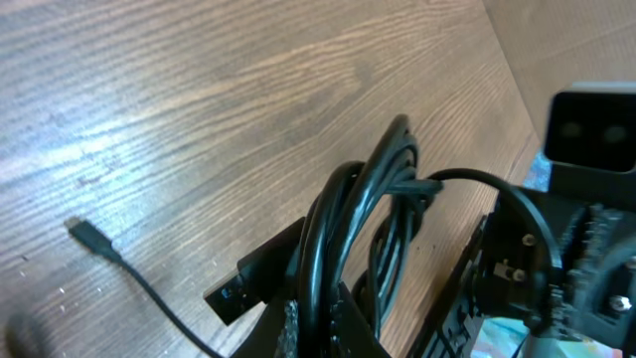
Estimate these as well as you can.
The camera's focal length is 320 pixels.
<question>Say the depth of pixel (498, 63).</question>
<answer>73.2 cm</answer>
<question>Say the depth of pixel (467, 108).</question>
<answer>59.3 cm</answer>
<question>Say the depth of pixel (265, 218).</question>
<answer>29.8 cm</answer>
